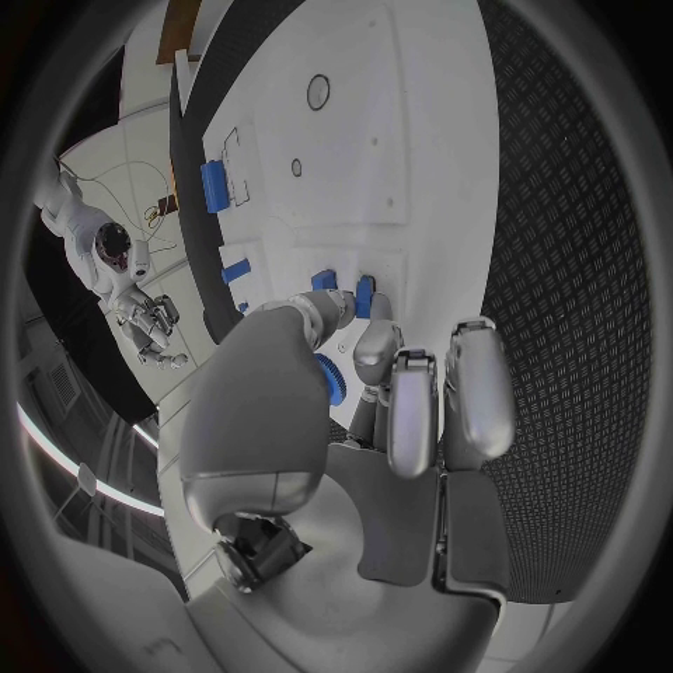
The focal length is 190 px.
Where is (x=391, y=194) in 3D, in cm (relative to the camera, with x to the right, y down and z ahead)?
(3.0, -6.6, 9.7)

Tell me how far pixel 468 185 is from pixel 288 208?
14.3 cm

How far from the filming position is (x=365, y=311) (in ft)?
0.42

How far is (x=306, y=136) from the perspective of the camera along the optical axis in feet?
0.36

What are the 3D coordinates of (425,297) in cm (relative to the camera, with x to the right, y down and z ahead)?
(5.6, -2.0, 11.7)

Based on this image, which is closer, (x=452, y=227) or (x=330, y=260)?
(x=452, y=227)

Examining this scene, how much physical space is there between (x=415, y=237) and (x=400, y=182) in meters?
0.03

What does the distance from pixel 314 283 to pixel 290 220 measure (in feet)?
0.19

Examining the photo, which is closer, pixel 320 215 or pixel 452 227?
pixel 452 227

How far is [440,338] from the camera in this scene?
4.76 inches

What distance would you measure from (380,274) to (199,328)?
2.46 m

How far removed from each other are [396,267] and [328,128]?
0.09 metres

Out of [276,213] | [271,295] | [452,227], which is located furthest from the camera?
[271,295]

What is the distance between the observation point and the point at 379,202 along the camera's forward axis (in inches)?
4.08

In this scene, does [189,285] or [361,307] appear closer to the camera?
[361,307]

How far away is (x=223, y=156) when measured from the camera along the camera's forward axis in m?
0.18

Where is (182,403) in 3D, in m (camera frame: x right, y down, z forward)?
(-1.860, 0.632, 1.733)

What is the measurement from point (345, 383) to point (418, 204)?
0.544 ft

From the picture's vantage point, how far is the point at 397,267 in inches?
4.55

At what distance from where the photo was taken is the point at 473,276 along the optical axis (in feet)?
0.30

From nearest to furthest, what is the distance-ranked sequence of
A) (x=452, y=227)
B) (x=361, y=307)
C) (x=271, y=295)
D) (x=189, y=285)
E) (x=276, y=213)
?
(x=452, y=227) < (x=361, y=307) < (x=276, y=213) < (x=271, y=295) < (x=189, y=285)

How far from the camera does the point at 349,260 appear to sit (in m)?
0.14

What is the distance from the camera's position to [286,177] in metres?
0.14
